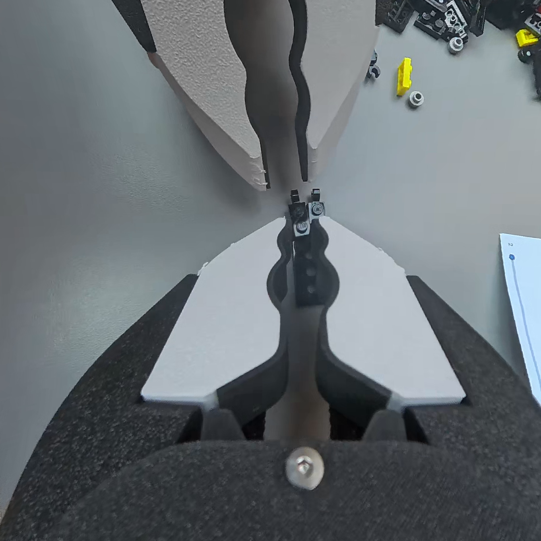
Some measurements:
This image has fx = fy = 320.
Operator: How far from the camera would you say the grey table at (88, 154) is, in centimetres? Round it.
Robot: approx. 15 cm
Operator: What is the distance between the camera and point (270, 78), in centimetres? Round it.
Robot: approx. 15 cm
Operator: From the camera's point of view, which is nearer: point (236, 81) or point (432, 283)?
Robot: point (236, 81)
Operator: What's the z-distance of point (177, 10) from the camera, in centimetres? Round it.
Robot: approx. 8 cm
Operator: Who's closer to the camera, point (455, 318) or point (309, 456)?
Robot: point (309, 456)
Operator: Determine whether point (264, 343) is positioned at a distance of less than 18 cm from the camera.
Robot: yes
